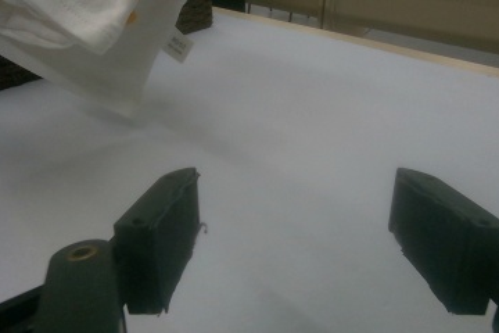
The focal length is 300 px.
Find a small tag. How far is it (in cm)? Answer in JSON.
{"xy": [178, 45], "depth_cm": 25.5}
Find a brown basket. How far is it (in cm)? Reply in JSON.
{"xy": [0, 74], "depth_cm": 31.7}
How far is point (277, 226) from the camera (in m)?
0.181
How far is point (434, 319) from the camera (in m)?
0.138
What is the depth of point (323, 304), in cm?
14.4
